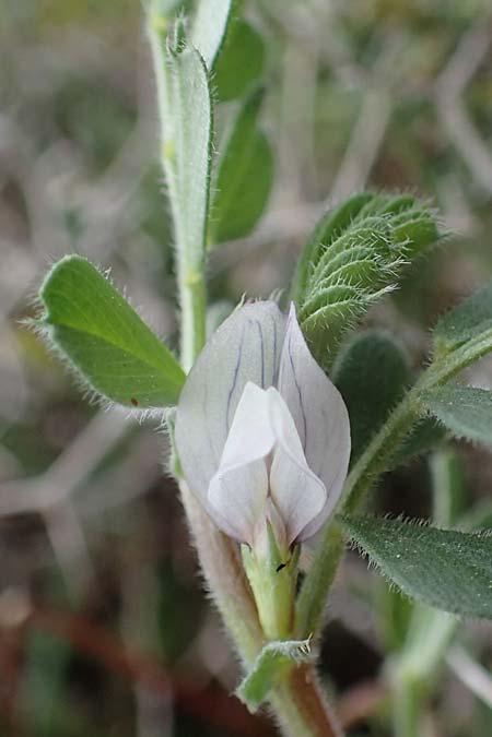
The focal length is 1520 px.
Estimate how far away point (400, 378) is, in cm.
7.9
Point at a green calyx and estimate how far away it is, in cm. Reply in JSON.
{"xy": [273, 585], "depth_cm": 6.7}
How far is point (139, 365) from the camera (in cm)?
6.7
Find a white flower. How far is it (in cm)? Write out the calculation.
Pixel: (264, 430)
Edges: (246, 306), (279, 546)
Size in the image = √((279 - 246)² + (546 - 306)²) = 242 px
Actual size ≈ 1.0 cm
Depth = focal length × actual size / size in the image = 1520 × 1.0 / 242 = 6.3 cm
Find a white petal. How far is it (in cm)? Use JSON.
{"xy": [315, 418], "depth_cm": 6.5}
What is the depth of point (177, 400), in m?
0.068
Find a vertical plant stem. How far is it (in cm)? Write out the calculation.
Pixel: (180, 190)
Edges: (154, 3), (190, 367)
Size in the image = √((190 - 154)² + (367 - 3)²) = 366 px
Actual size ≈ 1.8 cm
Depth = focal length × actual size / size in the image = 1520 × 1.8 / 366 = 7.5 cm
